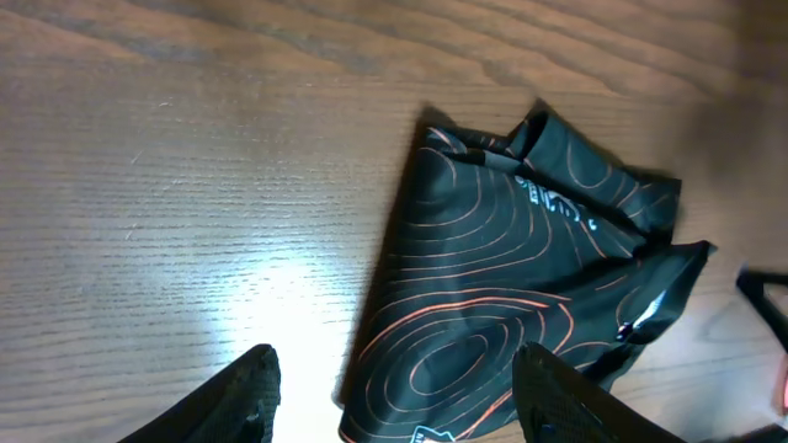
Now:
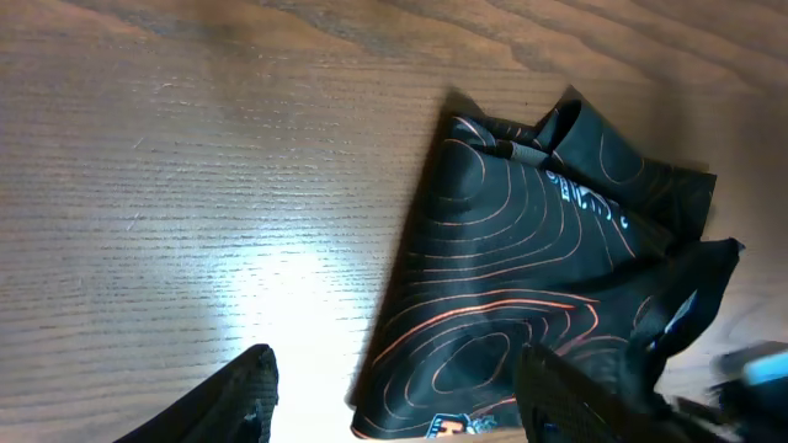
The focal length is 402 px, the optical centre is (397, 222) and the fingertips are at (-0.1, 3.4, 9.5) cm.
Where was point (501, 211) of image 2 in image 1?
[472, 212]
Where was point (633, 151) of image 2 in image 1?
[599, 158]
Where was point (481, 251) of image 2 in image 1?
[454, 251]
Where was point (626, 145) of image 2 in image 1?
[592, 152]
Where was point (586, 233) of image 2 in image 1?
[555, 234]
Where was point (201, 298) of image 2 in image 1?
[195, 303]
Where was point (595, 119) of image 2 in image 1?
[561, 129]
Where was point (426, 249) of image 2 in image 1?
[403, 249]
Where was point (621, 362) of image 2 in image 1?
[594, 360]
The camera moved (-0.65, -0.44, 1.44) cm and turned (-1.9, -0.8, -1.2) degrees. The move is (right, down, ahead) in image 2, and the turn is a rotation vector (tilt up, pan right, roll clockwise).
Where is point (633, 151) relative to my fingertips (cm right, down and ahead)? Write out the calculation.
Same point in image 1: (599, 158)
Lens distortion: small
With the camera's turn undone = (599, 158) rotated by (1.9, 0.8, 1.2) degrees = (609, 148)
Shift in x = 609 - 633 = -24 px
Pixels from centre = 609 - 397 = 212 px
Depth = (focal length * move right - pixels from centre * move ahead) / shift = (402 * (-0.65) - 212 * 1.44) / (-24) = (-261.3 - 305.28) / (-24) = -566.58 / (-24) = 23.6 cm
Right of the camera = (x - centre x) * depth / focal length = (633 - 397) * 23.6 / 402 = 13.9 cm
Down from the camera = (y - centre y) * depth / focal length = (151 - 222) * 23.6 / 402 = -4.2 cm
From the fingertips = (right, down, depth) - fingertips = (13.9, -4.2, 23.6) - (-0.1, 3.4, 9.5) = (14.0, -7.6, 14.1) cm
Between the fingers? no
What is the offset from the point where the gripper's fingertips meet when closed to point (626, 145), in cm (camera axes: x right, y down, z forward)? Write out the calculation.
Same point in image 1: (592, 152)
Lens distortion: small
With the camera's turn undone = (592, 152) rotated by (1.9, 0.8, 1.2) degrees = (602, 142)
Shift in x = 602 - 626 = -24 px
Pixels from centre = 602 - 397 = 205 px
Depth = (focal length * move right - pixels from centre * move ahead) / shift = (402 * (-0.65) - 205 * 1.44) / (-24) = (-261.3 - 295.2) / (-24) = -556.5 / (-24) = 23.2 cm
Right of the camera ~ 13.4 cm
Down from the camera ~ -4.5 cm
From the fingertips = (right, down, depth) - fingertips = (13.4, -4.5, 23.2) - (-0.1, 3.4, 9.5) = (13.5, -7.9, 13.7) cm
Between the fingers? no
